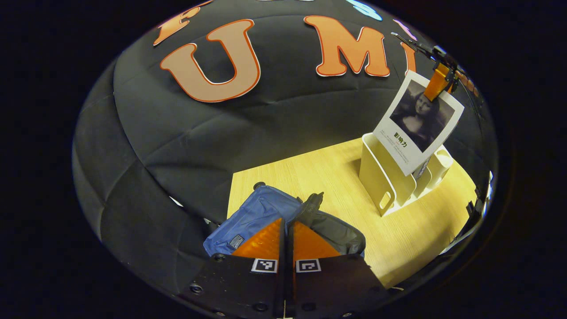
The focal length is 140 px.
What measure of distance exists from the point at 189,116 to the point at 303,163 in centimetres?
52.6

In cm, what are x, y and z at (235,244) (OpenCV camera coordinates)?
(-11.9, 23.5, 28.6)

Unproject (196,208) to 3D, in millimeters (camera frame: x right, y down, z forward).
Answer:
(-477, 289, 633)

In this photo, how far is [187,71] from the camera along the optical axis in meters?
0.268

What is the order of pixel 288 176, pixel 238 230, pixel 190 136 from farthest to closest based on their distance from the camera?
pixel 288 176 → pixel 190 136 → pixel 238 230

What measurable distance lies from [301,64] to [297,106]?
0.587 ft

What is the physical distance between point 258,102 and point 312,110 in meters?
0.208

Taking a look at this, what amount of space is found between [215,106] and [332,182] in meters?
0.533

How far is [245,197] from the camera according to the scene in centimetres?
56.3

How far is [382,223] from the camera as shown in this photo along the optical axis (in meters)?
0.320

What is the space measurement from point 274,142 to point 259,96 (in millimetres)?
240

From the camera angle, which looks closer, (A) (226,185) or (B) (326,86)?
(B) (326,86)

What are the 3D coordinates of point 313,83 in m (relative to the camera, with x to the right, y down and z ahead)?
(0.101, -0.295, 0.399)

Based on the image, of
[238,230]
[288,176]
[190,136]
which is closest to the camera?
[238,230]

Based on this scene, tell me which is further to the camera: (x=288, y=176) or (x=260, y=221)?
(x=288, y=176)

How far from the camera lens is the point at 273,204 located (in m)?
0.376

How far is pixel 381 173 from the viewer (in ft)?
1.076

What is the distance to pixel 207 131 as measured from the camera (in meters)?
0.474

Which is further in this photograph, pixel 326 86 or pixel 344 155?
pixel 344 155

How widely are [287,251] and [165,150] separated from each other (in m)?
0.601

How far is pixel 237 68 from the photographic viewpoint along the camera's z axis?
297mm

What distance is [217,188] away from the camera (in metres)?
0.672

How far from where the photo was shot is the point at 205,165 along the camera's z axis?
0.580 meters
